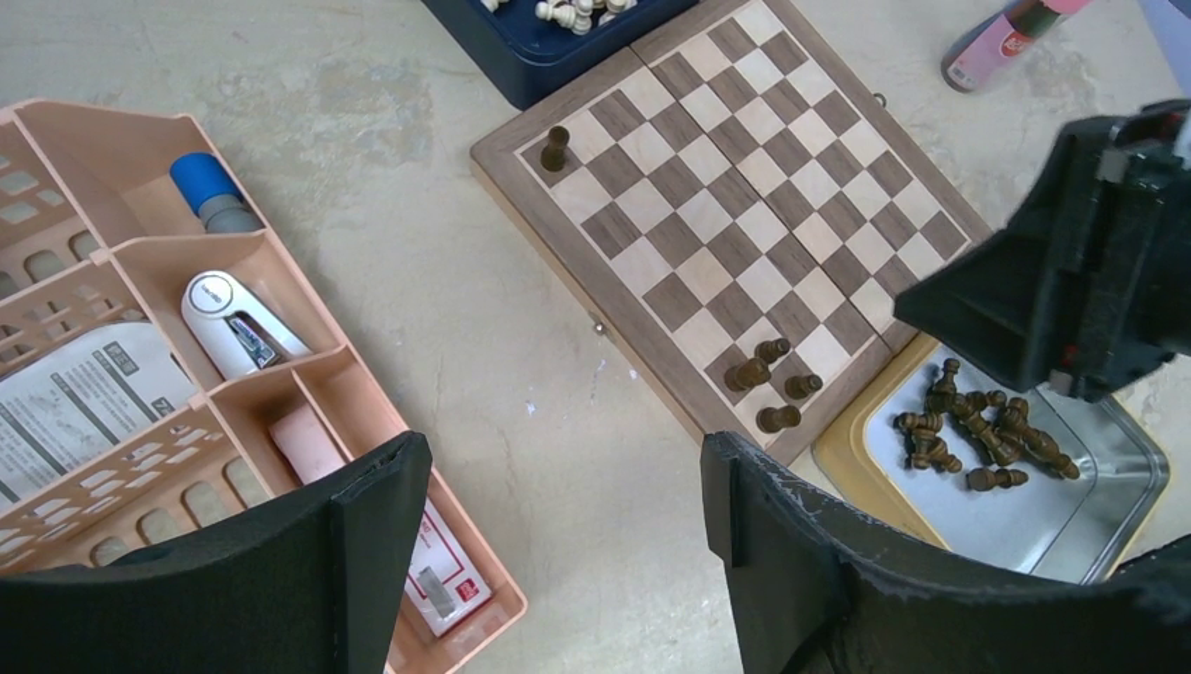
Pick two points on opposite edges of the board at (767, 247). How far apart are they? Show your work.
Actual size ≈ 28.5 cm
Opposite edges: (605, 63), (877, 372)
Apparent size = √((877 − 605)² + (372 − 63)²) = 412 px
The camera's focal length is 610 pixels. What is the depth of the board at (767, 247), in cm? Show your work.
Depth = focal length × actual size / apparent size = 610 × 28.5 / 412 = 42.2 cm
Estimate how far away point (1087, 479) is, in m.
0.454
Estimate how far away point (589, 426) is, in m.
0.387
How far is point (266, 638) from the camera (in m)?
0.075
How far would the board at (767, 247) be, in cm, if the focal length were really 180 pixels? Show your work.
Depth = focal length × actual size / apparent size = 180 × 28.5 / 412 = 12.5 cm
